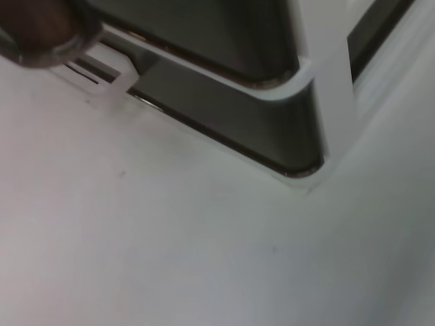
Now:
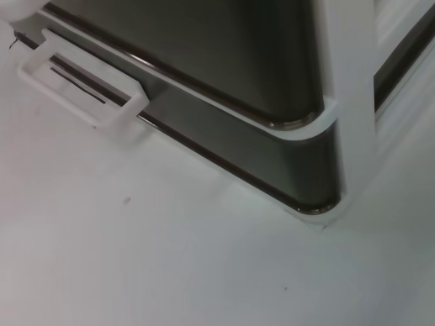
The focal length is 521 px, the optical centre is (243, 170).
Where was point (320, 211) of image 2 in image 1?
[304, 174]
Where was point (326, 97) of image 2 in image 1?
[300, 56]
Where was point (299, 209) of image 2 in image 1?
[285, 174]
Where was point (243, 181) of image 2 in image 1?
[231, 150]
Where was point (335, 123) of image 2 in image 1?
[311, 83]
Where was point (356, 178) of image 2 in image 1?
[337, 141]
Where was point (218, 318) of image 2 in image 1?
[210, 279]
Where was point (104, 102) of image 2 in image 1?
[97, 82]
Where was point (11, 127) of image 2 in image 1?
[8, 108]
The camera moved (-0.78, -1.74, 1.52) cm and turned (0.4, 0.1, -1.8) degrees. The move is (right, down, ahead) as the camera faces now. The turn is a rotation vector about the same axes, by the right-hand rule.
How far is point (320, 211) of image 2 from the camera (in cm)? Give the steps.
In image 1: (304, 174)
Lens distortion: small
Without the rotation = (304, 174) rotated by (-0.4, -0.1, 1.8) degrees = (303, 180)
Parallax in y = 180 - 211 = -31 px
Pixels from centre = 180 - 170 = 10 px
Depth = (focal length · move down - pixels from centre · move ahead) / parallax = (521 · (-1.74) - 10 · 1.52) / (-31) = (-906.54 - 15.2) / (-31) = -921.74 / (-31) = 29.7 cm
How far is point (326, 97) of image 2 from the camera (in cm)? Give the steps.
In image 1: (300, 56)
Lens distortion: small
Without the rotation = (300, 56) rotated by (-0.4, -0.1, 1.8) degrees = (302, 62)
Parallax in y = 62 - 97 = -35 px
Pixels from centre = 62 - 170 = -108 px
Depth = (focal length · move down - pixels from centre · move ahead) / parallax = (521 · (-1.74) - (-108) · 1.52) / (-35) = (-906.54 - (-164.16)) / (-35) = -742.38 / (-35) = 21.2 cm
